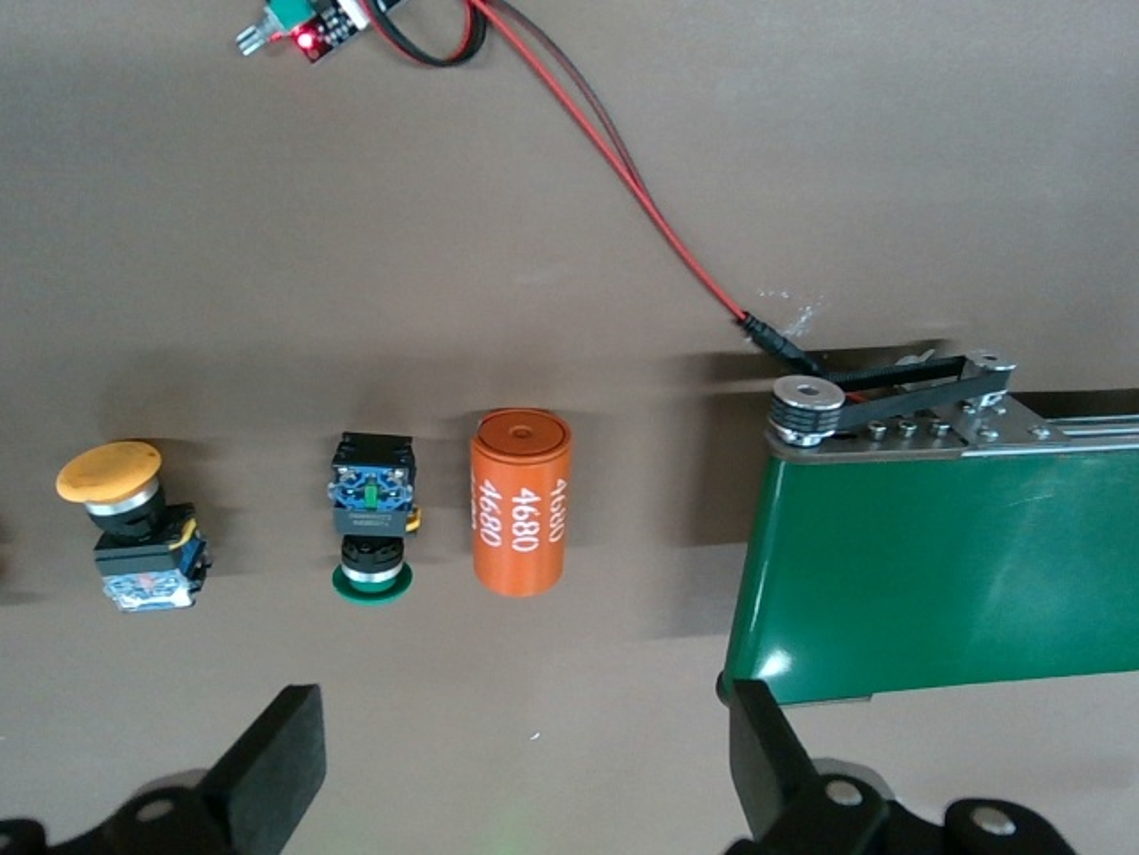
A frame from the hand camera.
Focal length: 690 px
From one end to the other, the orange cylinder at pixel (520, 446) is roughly 9 cm.
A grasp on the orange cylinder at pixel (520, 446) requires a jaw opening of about 4 cm.
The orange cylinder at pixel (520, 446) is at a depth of 30 cm.
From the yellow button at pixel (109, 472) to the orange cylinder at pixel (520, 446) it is 17 cm.
